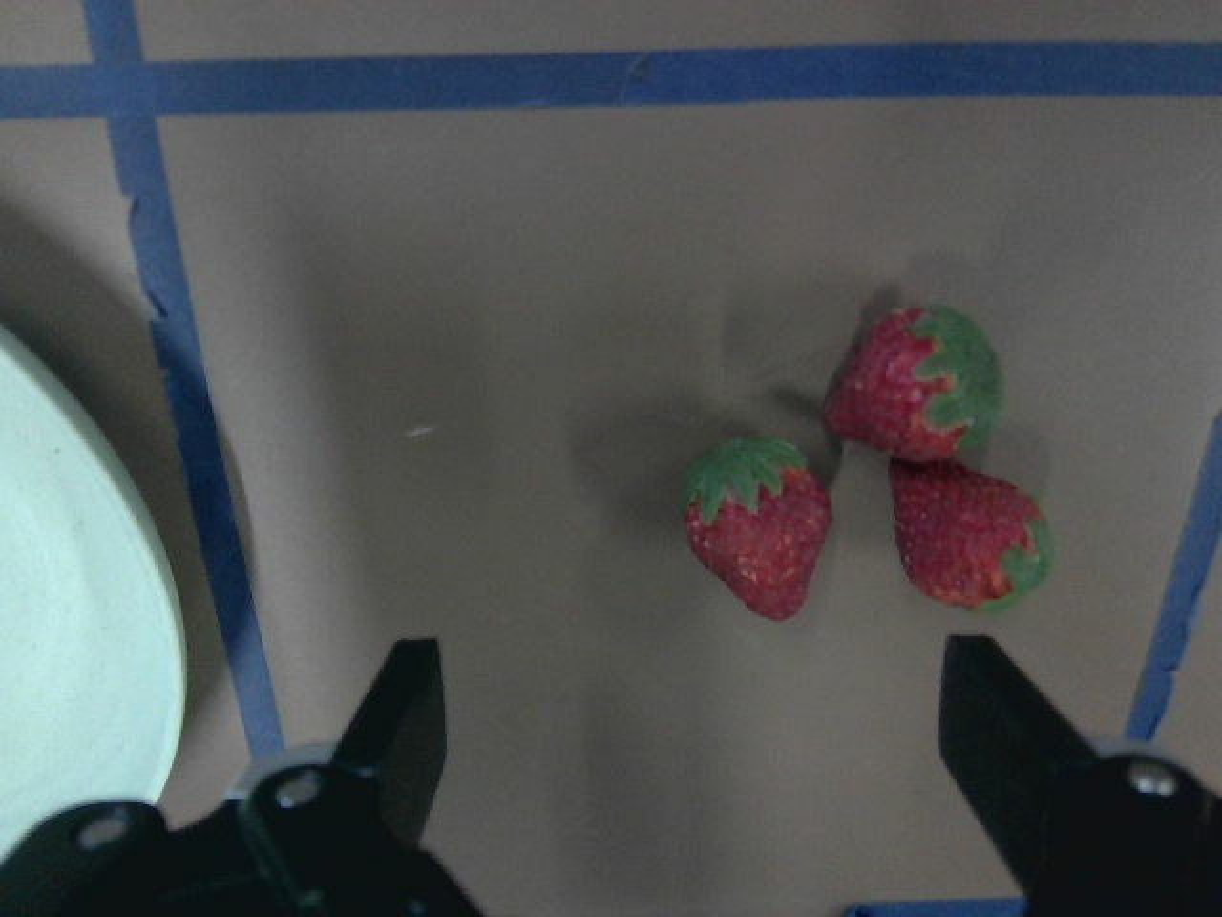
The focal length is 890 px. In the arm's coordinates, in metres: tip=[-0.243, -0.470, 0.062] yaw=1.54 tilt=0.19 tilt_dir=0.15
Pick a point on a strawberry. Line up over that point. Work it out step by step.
Strawberry: pixel (757, 507)
Spot straight below the gripper: (670, 521)
Error right in the image ≈ 0.016 m
Error up in the image ≈ 0.017 m
Image right, in the arm's axes = (cos(yaw), sin(yaw)) = (cos(1.54), sin(1.54)) = (0.031, 1.000)
Image up, in the arm's axes = (-sin(yaw), cos(yaw)) = (-1.000, 0.031)
Move = error right * image right + error up * image up = 0.016 * (0.031, 1.000) + 0.017 * (-1.000, 0.031) = (-0.017, 0.017) m
Goal = tip + move = (-0.243, -0.470) + (-0.017, 0.017) = (-0.260, -0.453) m
Length of the move = sqrt((-0.017)^2 + 0.017^2) = 0.024 m
Lined up already (within 0.02 m)? 0.024 >= 0.02, so no
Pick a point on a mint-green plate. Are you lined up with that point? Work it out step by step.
Mint-green plate: pixel (90, 625)
Spot straight below the gripper: (670, 521)
Error right in the image ≈ -0.137 m
Error up in the image ≈ -0.018 m
Image right, in the arm's axes = (cos(yaw), sin(yaw)) = (cos(1.54), sin(1.54)) = (0.031, 1.000)
Image up, in the arm's axes = (-sin(yaw), cos(yaw)) = (-1.000, 0.031)
Move = error right * image right + error up * image up = -0.137 * (0.031, 1.000) + (-0.018) * (-1.000, 0.031) = (0.014, -0.138) m
Goal = tip + move = (-0.243, -0.470) + (0.014, -0.138) = (-0.229, -0.608) m
Length of the move = sqrt(0.014^2 + (-0.138)^2) = 0.139 m
Lined up (within 0.02 m)? 0.139 >= 0.02, so no
